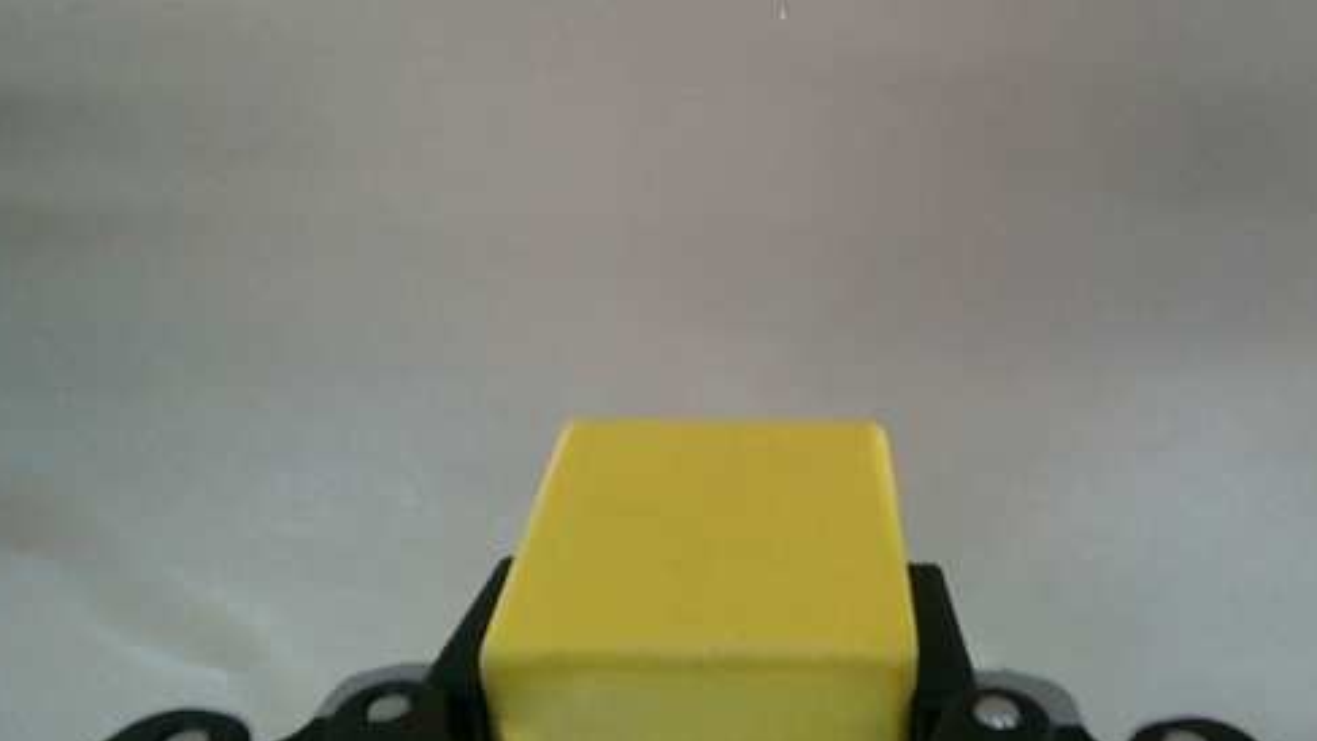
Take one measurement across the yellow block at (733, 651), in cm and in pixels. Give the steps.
True size ≈ 4.8 cm
Edge pixels: (482, 651), (918, 651)
Size in pixels = 918 - 482 = 436 px
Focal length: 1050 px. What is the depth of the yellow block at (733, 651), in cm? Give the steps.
Distance = focal length · true size / size in pixels = 1050 · 4.8 / 436 = 11.6 cm
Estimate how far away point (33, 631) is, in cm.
65.8
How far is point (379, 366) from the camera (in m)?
0.556
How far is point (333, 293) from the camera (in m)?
0.529
